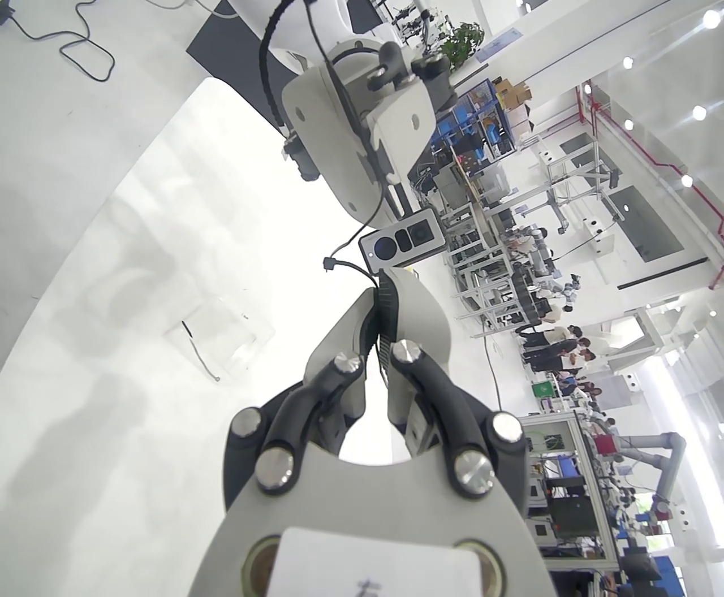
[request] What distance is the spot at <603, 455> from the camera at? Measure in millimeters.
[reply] Close to 2246 millimeters.
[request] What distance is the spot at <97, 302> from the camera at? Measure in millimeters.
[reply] Close to 264 millimeters.
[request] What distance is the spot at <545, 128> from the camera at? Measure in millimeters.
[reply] Close to 5859 millimeters.
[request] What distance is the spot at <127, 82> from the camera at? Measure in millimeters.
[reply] Close to 1184 millimeters.
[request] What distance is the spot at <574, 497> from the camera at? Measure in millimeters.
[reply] Close to 2260 millimeters.
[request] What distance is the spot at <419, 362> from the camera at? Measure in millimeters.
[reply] Close to 84 millimeters.
